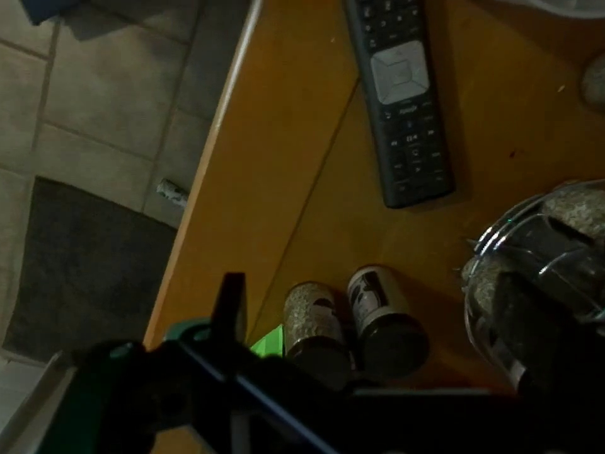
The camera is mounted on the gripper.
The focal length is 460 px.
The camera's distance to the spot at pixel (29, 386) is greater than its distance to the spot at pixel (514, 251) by 38.5 inches.
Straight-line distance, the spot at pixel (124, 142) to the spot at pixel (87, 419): 47.4 inches.
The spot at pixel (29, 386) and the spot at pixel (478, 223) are 57.1 inches apart.
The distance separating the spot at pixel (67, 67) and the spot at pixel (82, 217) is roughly 15.6 inches.
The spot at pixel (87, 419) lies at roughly 3.3 inches from the camera.
